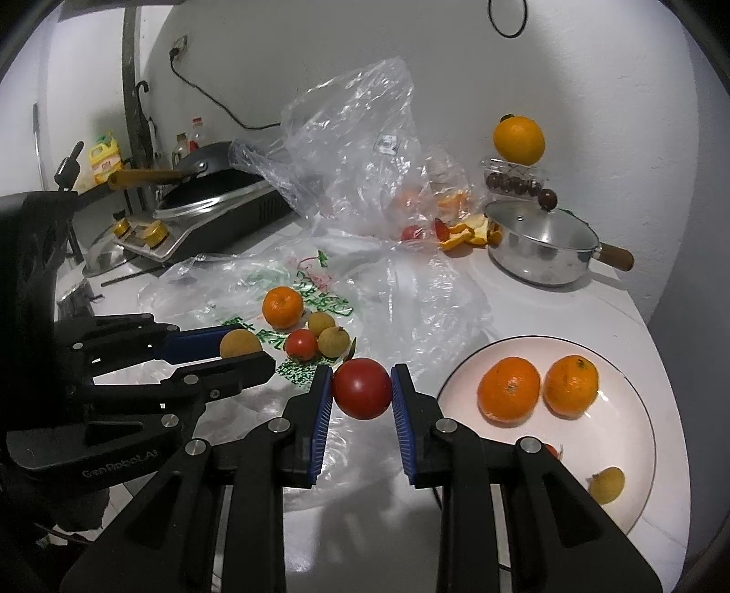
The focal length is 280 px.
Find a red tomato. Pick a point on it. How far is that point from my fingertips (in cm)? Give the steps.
Where the fingertips would meet: pixel (362, 376), depth ≈ 12.9 cm
Red tomato: pixel (362, 388), depth ≈ 10.7 cm
Forward = object depth − fingertip depth = 10.7 − 12.9 = -2.2 cm
Right of the fingertips ≈ 0.0 cm
Down from the fingertips ≈ -0.1 cm
Straight-line distance = √(forward² + right² + down²) = √((-2.2)² + 0.0² + (-0.1)²) = 2.2 cm
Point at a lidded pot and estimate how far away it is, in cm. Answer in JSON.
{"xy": [543, 251], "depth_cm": 26.4}
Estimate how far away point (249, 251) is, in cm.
42.4
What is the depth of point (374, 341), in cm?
22.7
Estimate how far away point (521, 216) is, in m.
0.33
